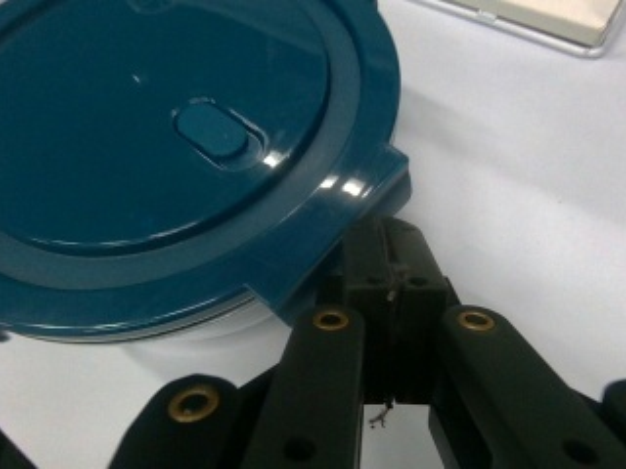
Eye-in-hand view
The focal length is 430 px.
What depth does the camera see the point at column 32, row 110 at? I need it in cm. 11.9 cm.
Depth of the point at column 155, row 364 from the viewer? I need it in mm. Roughly 155 mm.
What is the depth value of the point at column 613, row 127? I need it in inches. About 7.1 in from the camera.
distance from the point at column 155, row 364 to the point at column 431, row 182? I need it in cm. Best guess: 12.8 cm.
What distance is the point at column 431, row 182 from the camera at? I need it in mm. About 178 mm from the camera.
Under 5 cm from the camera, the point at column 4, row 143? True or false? false
